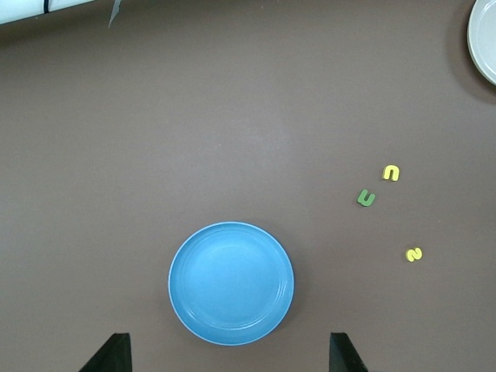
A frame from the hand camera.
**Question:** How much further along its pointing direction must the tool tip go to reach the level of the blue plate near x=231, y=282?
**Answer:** Estimated 38.0 cm.

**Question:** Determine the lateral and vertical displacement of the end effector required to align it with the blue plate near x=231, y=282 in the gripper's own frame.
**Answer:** In the tool frame, pointing the fingers straight at the blue plate near x=231, y=282 calls for a shift of 2.5 cm left and 8.5 cm down.

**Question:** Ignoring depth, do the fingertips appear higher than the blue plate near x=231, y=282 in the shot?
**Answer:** No.

